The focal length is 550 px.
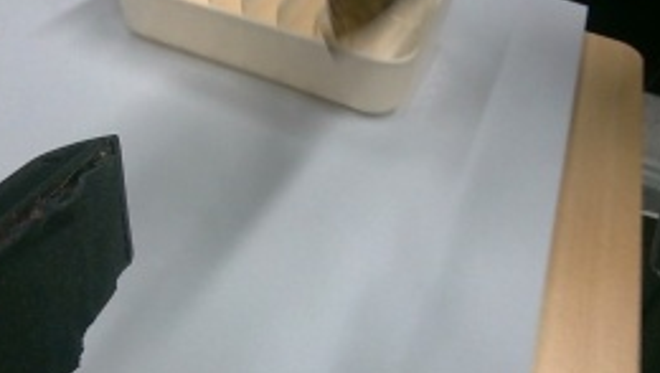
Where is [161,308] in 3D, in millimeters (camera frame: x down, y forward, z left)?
(55, 258, 77)

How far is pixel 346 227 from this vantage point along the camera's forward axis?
299mm

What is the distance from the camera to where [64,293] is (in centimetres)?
7.3

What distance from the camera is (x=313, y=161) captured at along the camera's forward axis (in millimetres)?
331

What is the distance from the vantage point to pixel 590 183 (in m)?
0.366

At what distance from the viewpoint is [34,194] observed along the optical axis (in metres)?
0.069

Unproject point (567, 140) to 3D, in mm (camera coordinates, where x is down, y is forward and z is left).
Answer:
(-31, 368, -161)

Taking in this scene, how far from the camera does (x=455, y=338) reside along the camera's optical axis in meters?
0.261

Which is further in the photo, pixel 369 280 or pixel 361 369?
pixel 369 280

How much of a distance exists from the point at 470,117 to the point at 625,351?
0.167 m

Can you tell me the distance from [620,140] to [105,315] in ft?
1.186

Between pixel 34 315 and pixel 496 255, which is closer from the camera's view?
pixel 34 315

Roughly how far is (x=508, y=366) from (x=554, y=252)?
0.319ft

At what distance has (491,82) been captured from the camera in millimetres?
405

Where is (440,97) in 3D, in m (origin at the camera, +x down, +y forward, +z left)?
(-0.063, 0.385, -0.078)

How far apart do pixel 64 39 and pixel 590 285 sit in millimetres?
381

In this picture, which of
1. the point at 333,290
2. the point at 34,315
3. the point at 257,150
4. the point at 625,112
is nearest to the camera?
the point at 34,315

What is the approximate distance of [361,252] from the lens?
0.949ft

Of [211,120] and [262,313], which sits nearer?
[262,313]

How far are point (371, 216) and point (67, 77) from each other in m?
0.224

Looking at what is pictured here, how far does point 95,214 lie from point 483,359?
0.217m

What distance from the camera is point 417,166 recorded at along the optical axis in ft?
1.101

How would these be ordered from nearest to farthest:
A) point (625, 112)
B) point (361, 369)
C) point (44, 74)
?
point (361, 369), point (44, 74), point (625, 112)
